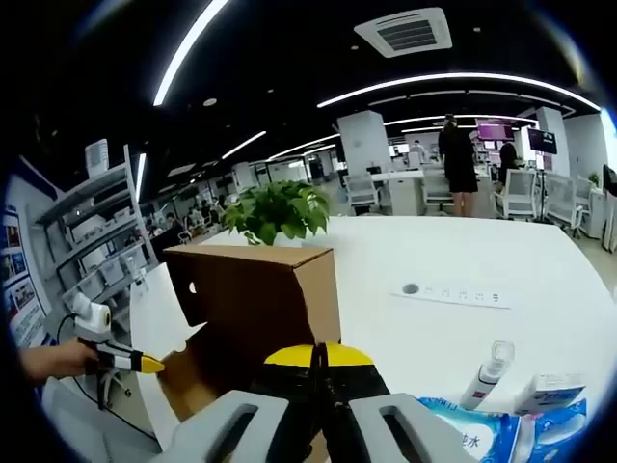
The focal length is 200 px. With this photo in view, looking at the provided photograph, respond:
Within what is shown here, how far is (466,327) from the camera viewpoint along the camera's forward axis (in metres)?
0.284

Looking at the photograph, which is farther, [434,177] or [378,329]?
[434,177]

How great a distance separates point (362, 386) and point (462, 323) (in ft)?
1.166

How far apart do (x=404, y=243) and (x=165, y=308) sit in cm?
92.4

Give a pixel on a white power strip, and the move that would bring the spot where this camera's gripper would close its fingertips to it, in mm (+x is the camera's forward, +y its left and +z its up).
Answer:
(453,292), offset (253, -295, -46)

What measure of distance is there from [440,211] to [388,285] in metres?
2.831

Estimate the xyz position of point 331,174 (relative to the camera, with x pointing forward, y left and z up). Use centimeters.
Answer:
(549.4, -37.2, 207.8)

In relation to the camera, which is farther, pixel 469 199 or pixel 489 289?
pixel 469 199

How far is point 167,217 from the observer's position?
15.771 feet

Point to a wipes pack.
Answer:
[473, 429]

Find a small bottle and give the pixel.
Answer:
(488,376)

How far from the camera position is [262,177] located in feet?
18.038

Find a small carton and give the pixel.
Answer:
(549, 391)

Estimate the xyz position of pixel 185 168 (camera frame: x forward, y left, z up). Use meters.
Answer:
(4.680, 3.831, 2.303)

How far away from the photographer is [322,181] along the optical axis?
551.9 cm

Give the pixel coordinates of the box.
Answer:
[255,299]

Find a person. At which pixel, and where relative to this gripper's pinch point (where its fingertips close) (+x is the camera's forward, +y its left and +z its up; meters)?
[458,154], offset (1.741, -1.701, 1.191)

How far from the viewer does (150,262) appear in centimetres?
159.0

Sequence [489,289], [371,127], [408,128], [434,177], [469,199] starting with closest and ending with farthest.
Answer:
[489,289], [469,199], [434,177], [371,127], [408,128]

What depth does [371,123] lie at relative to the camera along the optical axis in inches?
178.78

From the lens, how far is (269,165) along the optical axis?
17.811 feet

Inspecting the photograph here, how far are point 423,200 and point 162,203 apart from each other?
6613 millimetres

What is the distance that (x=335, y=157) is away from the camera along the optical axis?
5368 mm
